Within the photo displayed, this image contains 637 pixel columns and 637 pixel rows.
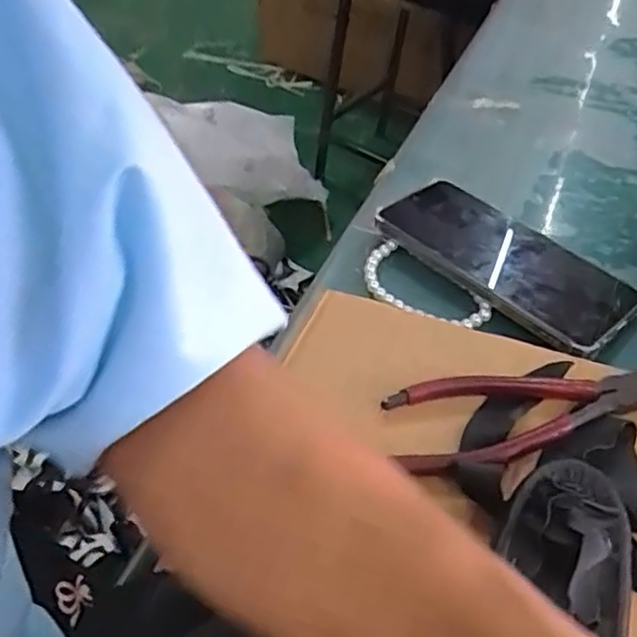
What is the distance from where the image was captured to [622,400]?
324 mm

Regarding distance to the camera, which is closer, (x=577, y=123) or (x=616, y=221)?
(x=616, y=221)

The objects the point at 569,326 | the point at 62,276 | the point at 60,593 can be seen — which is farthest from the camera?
the point at 60,593

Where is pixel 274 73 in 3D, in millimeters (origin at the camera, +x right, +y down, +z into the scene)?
(-163, -924, 2552)

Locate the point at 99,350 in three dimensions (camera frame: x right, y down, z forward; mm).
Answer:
(-67, 10, 208)

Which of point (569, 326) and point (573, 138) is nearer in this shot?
point (569, 326)

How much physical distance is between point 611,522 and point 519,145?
37.3 centimetres

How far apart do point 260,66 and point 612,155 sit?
7.702 feet

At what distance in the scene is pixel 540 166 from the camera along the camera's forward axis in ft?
1.70

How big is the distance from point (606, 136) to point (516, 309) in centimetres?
26.9

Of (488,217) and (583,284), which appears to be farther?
(488,217)

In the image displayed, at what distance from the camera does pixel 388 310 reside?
38.9 cm

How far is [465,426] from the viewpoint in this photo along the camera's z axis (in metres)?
0.32

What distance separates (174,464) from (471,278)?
23.1 cm

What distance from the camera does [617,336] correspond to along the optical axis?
14.60 inches

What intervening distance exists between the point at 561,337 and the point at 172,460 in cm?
22.9

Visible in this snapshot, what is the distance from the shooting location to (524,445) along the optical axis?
12.13 inches

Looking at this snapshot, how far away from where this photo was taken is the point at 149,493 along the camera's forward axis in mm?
233

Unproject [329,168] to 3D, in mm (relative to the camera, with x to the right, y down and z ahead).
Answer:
(33, -436, 1940)

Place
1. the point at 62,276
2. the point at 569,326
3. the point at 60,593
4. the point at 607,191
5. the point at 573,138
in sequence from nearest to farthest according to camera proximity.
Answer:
the point at 62,276 < the point at 569,326 < the point at 60,593 < the point at 607,191 < the point at 573,138

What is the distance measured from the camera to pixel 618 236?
45.5 centimetres

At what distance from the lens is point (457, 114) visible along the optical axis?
58.9 centimetres

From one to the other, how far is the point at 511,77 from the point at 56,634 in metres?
0.59
